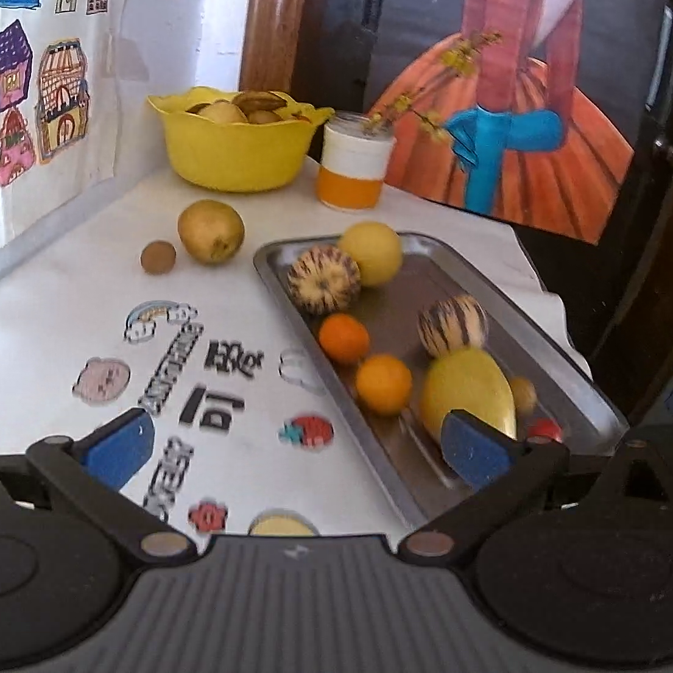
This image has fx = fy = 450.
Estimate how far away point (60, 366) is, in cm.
24.6
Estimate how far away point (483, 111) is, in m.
0.735
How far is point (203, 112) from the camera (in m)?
0.432
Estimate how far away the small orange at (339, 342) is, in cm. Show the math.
Actual span ~ 3.0 cm
Edge pixels: (327, 355), (360, 322)
Span in the image = sqrt((360 - 327)**2 + (355 - 322)**2) = 47 px
Depth = focal length * actual span / span in the image = 450 * 3.0 / 47 = 28.7 cm
